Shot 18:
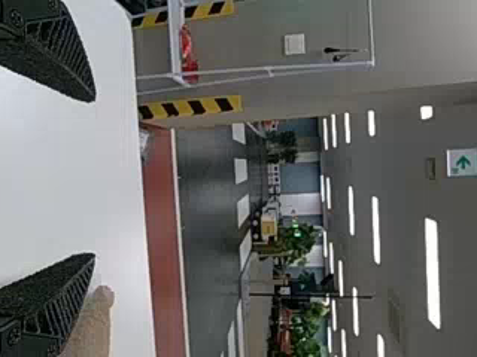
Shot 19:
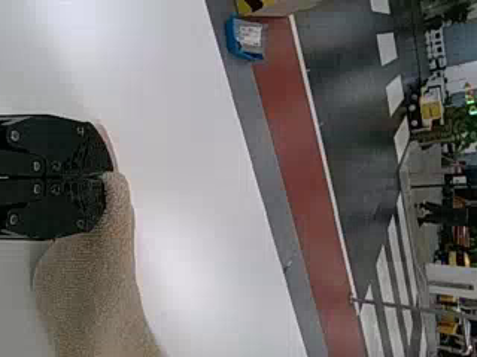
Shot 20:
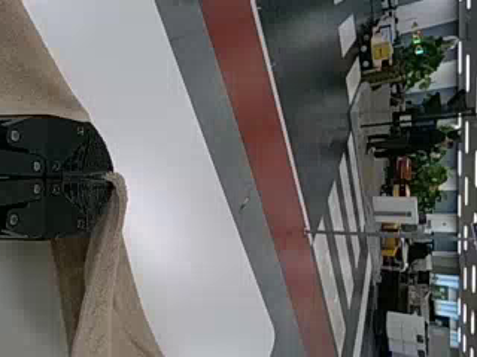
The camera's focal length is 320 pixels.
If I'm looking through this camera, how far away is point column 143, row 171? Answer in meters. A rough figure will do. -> 0.5 m.
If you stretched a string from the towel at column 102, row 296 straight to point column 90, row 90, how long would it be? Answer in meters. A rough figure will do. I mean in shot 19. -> 0.2 m.
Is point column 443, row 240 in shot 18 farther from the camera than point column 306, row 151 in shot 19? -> Yes.
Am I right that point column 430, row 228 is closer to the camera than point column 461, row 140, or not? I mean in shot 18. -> No.
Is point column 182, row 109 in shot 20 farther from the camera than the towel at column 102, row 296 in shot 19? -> Yes.
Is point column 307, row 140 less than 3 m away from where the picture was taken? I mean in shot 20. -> No.
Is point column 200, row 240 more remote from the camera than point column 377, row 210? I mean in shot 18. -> No.
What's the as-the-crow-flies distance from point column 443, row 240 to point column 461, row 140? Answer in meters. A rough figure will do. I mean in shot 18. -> 1.1 m.
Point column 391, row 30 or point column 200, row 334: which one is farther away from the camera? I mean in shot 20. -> Point column 391, row 30.
